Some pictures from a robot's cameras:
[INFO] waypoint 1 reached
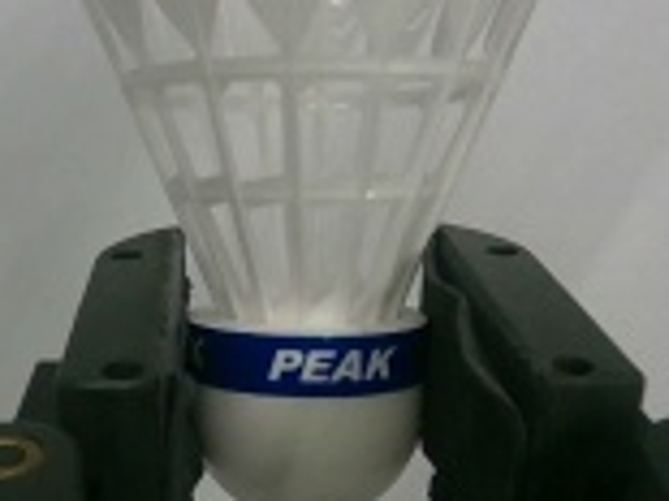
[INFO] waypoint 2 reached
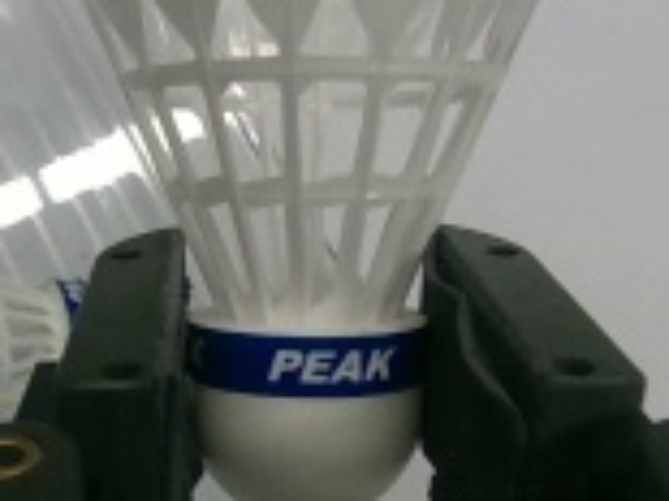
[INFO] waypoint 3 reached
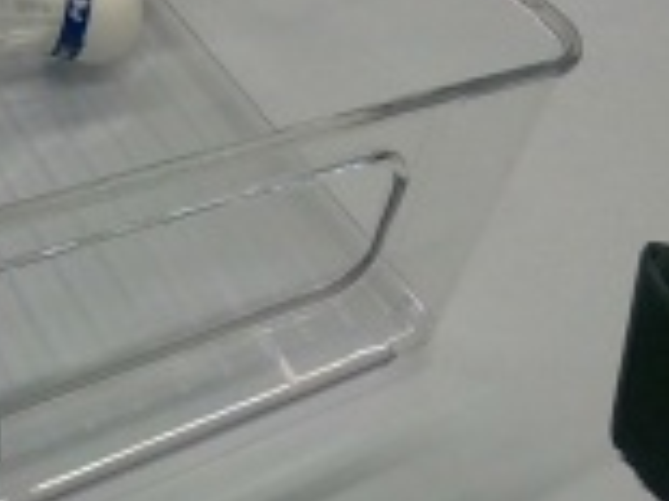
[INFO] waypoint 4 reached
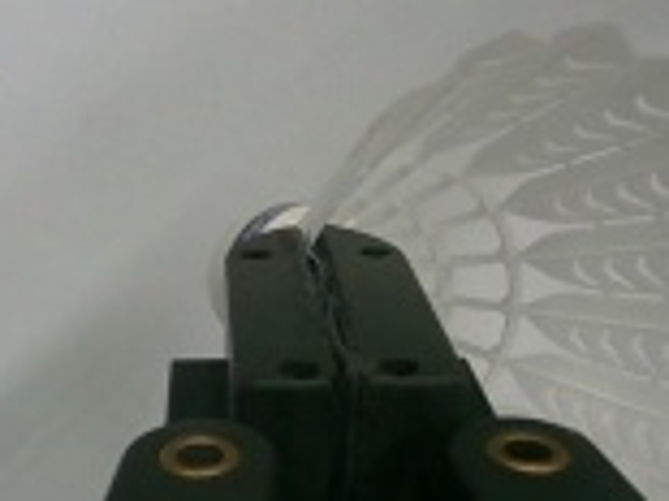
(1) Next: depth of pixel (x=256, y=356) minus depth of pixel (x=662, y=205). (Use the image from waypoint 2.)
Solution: -17.9 cm.
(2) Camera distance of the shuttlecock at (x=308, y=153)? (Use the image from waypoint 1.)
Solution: 7.7 cm.
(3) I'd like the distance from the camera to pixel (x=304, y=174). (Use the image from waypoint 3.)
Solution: 13.8 cm.
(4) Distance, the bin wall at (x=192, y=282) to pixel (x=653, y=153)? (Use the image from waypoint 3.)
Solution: 14.8 cm.
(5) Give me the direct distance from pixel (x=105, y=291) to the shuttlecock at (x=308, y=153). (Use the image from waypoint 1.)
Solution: 2.9 cm.
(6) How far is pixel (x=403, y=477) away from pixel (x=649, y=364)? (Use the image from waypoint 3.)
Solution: 9.8 cm.
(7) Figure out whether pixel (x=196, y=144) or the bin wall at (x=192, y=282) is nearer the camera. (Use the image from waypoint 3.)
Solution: The bin wall at (x=192, y=282).
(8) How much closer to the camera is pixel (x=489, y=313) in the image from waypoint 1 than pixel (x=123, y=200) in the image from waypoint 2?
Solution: 13.6 cm.
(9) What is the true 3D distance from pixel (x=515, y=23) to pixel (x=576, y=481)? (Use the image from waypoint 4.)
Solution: 21.4 cm.
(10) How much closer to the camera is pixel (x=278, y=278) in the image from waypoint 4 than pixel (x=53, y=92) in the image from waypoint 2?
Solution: 11.6 cm.
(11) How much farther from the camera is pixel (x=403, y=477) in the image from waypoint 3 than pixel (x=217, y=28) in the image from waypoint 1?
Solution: 11.5 cm.
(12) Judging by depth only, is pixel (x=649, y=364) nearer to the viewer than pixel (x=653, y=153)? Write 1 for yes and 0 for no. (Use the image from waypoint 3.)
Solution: 1
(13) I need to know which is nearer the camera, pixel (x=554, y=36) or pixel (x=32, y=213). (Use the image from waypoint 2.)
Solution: Pixel (x=32, y=213).
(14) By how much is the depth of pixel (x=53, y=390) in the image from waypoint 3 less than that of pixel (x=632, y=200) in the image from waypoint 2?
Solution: 8.1 cm.
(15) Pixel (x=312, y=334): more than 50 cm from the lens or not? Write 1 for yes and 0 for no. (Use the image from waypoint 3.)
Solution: 0
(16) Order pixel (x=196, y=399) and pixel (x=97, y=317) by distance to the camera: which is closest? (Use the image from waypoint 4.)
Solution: Pixel (x=196, y=399).
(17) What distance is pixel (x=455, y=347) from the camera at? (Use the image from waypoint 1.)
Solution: 9.0 cm.
